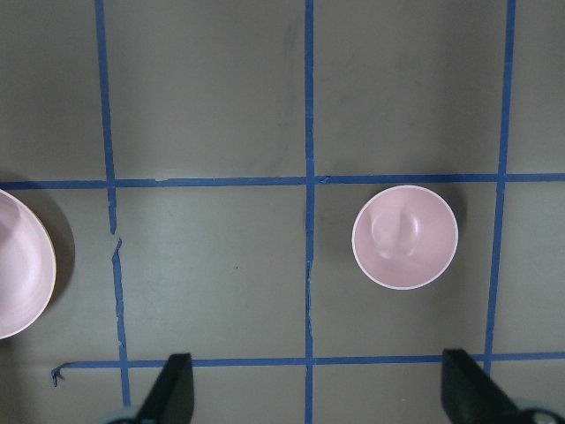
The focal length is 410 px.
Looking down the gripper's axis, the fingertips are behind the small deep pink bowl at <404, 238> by 14.0 inches.
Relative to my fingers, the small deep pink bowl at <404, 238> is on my right.
